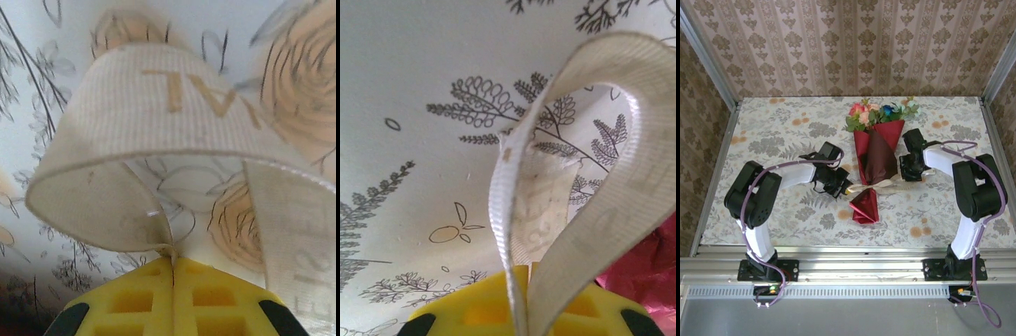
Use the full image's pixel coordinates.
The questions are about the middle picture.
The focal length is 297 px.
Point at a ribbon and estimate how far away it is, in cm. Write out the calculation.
Position in the image: (656, 139)
Edges: (514, 129), (642, 238)
Span in pixels = √((642 − 514)² + (238 − 129)²) = 168 px
Real span ≈ 3.5 cm
Distance = focal length × real span ÷ span in pixels = 297 × 3.5 ÷ 168 = 6.2 cm
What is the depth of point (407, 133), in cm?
5.3
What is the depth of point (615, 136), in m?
0.084
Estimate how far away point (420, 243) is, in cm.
8.0
